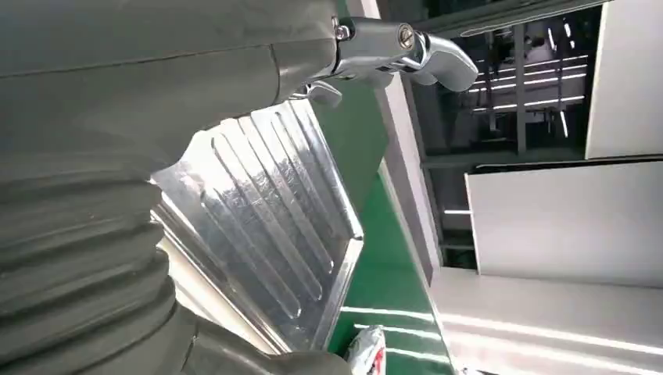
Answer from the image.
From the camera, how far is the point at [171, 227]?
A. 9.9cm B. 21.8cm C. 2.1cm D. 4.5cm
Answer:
B.
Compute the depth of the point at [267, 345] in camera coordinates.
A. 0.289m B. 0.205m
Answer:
A.
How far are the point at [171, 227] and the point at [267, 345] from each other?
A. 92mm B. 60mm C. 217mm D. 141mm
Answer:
D.
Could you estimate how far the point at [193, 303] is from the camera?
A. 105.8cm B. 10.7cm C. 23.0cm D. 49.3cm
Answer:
C.
